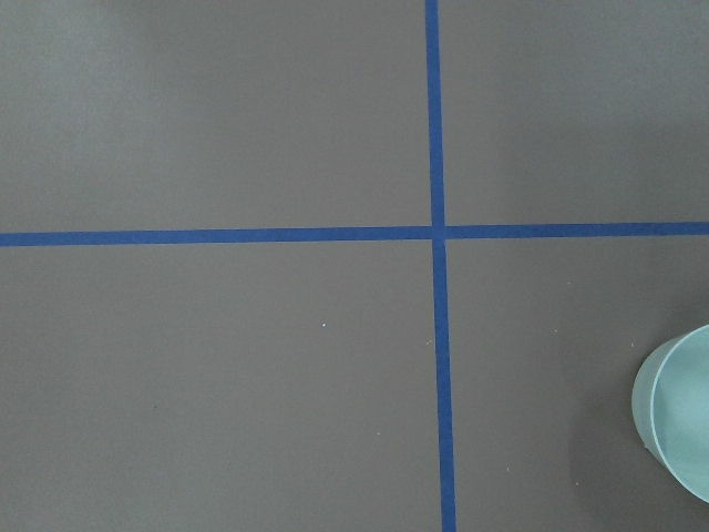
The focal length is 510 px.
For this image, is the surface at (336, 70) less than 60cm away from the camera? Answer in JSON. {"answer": true}
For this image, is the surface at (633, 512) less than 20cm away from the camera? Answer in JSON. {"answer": false}
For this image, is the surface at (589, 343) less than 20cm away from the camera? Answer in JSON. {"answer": false}
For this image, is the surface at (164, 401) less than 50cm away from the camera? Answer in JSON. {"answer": true}
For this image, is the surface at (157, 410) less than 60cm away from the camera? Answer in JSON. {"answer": true}
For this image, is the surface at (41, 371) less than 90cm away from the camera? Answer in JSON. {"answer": true}
